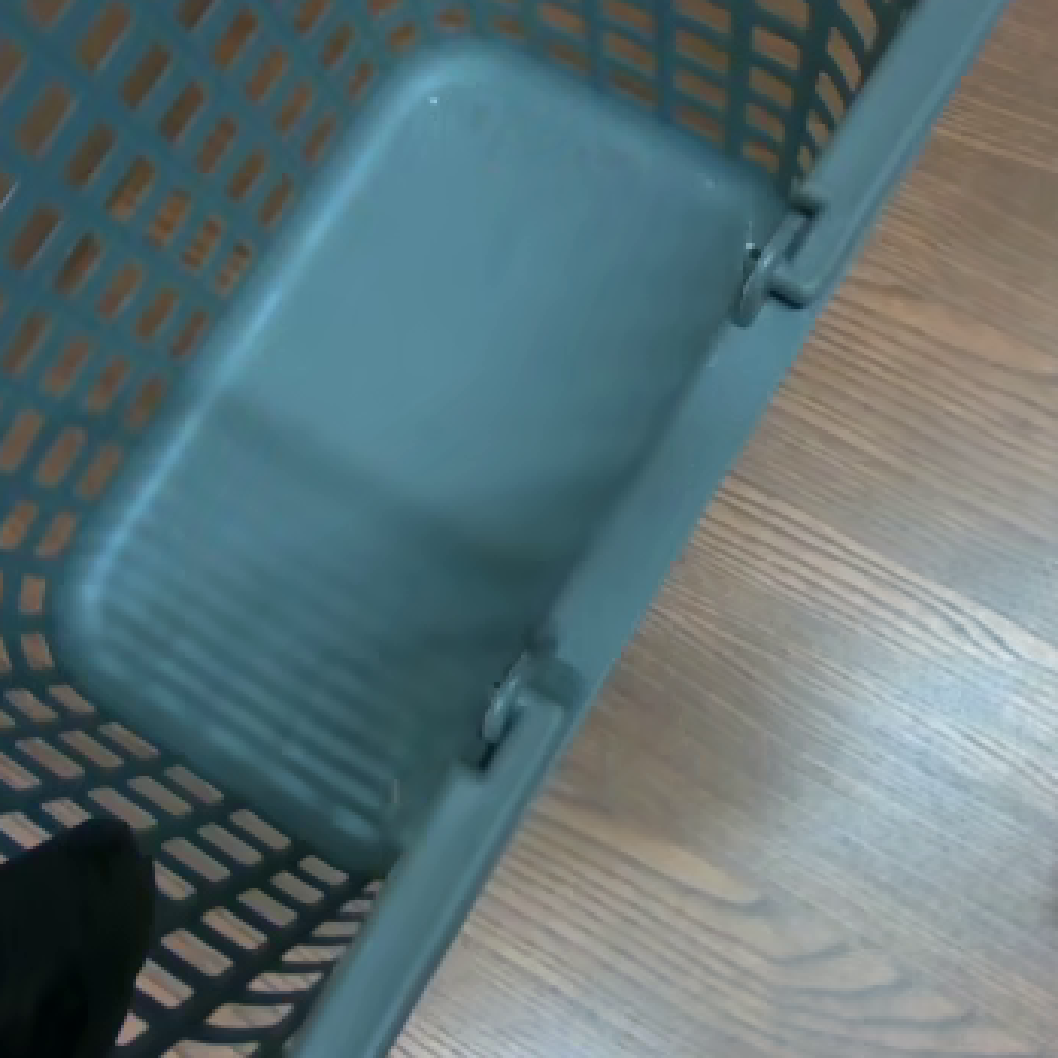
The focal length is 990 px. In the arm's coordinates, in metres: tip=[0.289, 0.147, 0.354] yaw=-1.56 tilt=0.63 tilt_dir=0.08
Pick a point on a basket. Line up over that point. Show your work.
Basket: pixel (262, 307)
Spot straight below the gripper: (710, 737)
Offset right in the image ≈ -0.216 m
Offset up in the image ≈ 0.199 m
Image right, in the arm's axes = (cos(yaw), sin(yaw)) = (cos(-1.56), sin(-1.56)) = (0.011, -1.000)
Image up, in the arm's axes = (-sin(yaw), cos(yaw)) = (1.000, 0.011)
Move = offset right × image right + offset up × image up = -0.216 × (0.011, -1.000) + 0.199 × (1.000, 0.011) = (0.197, 0.218) m
New position = tip + move = (0.289, 0.147) + (0.197, 0.218) = (0.486, 0.365) m
Length of the move = √(0.197² + 0.218²) = 0.294 m
Lined up to begin with (within 0.02 m)? 0.294 ≥ 0.02, so no
